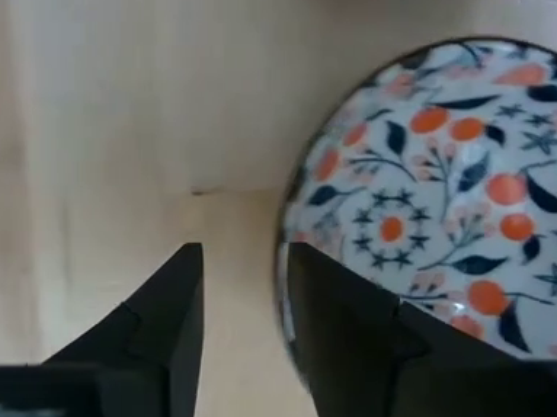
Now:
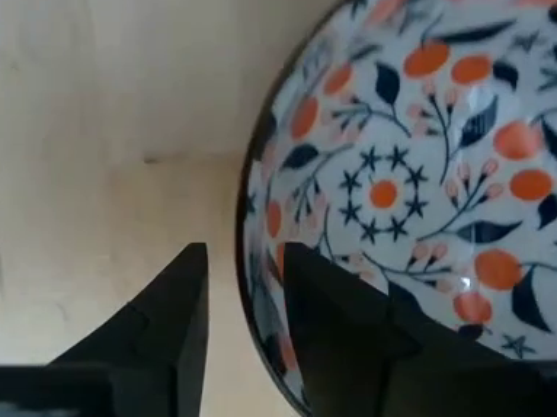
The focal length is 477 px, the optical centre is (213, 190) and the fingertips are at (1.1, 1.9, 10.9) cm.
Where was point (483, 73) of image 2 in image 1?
[475, 133]
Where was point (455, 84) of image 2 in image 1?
[454, 141]
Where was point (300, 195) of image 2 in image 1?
[321, 227]
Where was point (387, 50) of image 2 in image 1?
[397, 112]
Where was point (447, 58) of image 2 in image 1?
[446, 120]
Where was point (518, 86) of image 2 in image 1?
[505, 145]
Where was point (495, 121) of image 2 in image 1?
[486, 172]
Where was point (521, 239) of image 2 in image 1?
[507, 272]
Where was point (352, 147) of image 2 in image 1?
[366, 188]
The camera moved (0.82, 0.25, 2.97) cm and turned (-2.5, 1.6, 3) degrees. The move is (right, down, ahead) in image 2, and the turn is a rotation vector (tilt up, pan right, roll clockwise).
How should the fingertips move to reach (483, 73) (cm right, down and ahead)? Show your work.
Same point in image 1: (475, 133)
Lens distortion: small
Without the rotation = (475, 133) rotated by (2.5, -1.6, -3) degrees = (456, 100)
Disparity in x = 456 − 483 = -27 px
Pixels from centre = 456 − 213 = 243 px
Depth = (focal length × move right − pixels from centre × move ahead) ÷ disparity = (477 × 0.82 − 243 × 2.97) ÷ (-27) = (391.14 − 721.71) ÷ (-27) = -330.57 ÷ (-27) = 12.2 cm
Right of the camera ≈ 7.0 cm
Down from the camera ≈ -3.1 cm
From the fingertips = (right, down, depth) − fingertips = (7.0, -3.1, 12.2) − (1.1, 1.9, 10.9) = (5.9, -5.0, 1.3) cm
Is that point where the fingertips would close? no
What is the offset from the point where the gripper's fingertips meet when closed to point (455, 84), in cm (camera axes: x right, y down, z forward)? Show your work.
Same point in image 1: (454, 141)
Lens distortion: small
Without the rotation = (454, 141) rotated by (2.5, -1.6, -3) degrees = (435, 109)
Disparity in y = 109 − 84 = 25 px
Pixels from centre = 109 − 190 = -81 px
Depth = (focal length × move down − pixels from centre × move ahead) ÷ disparity = (477 × 0.25 − (-81) × 2.97) ÷ 25 = (119.25 − (-240.57)) ÷ 25 = 359.82 ÷ 25 = 14.4 cm
Right of the camera = (x − centre x) × depth ÷ focal length = (455 − 213) × 14.4 ÷ 477 = 7.3 cm
Down from the camera = (y − centre y) × depth ÷ focal length = (84 − 190) × 14.4 ÷ 477 = -3.2 cm
From the fingertips = (right, down, depth) − fingertips = (7.3, -3.2, 14.4) − (1.1, 1.9, 10.9) = (6.2, -5.1, 3.5) cm
Is that point where the fingertips would close? no
